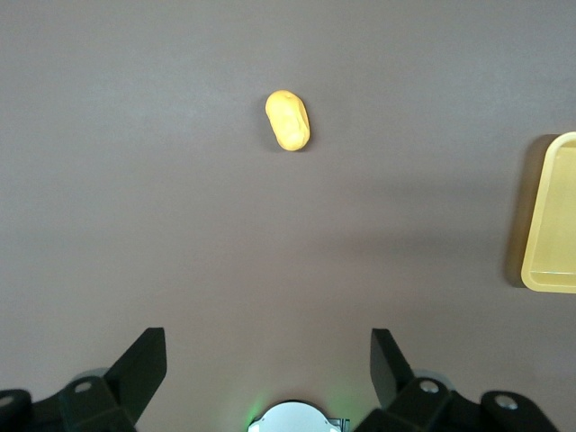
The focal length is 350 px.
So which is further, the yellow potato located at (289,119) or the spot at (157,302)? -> spot at (157,302)
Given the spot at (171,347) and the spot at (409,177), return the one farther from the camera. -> spot at (171,347)
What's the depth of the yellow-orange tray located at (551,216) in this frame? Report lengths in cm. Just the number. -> 56.6
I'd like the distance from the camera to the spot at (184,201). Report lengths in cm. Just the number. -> 60.2
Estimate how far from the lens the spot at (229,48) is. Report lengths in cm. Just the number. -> 54.0
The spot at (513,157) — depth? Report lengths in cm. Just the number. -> 55.4
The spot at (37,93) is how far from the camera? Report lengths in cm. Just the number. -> 57.3
